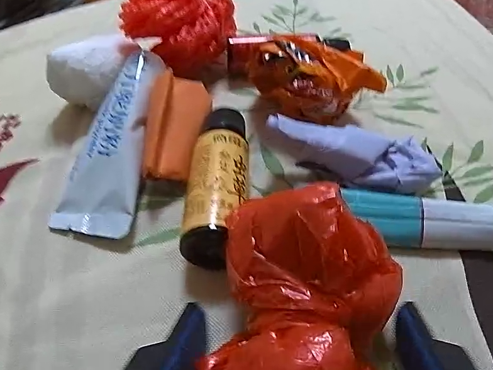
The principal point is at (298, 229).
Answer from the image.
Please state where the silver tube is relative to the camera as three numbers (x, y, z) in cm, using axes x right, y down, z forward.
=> (-7.9, -2.2, 14.6)
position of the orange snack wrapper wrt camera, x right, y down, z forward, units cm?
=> (0.2, -6.0, 15.8)
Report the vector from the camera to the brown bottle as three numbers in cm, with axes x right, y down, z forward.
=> (-2.9, -1.0, 13.2)
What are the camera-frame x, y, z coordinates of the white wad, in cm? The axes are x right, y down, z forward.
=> (-11.0, -7.2, 16.5)
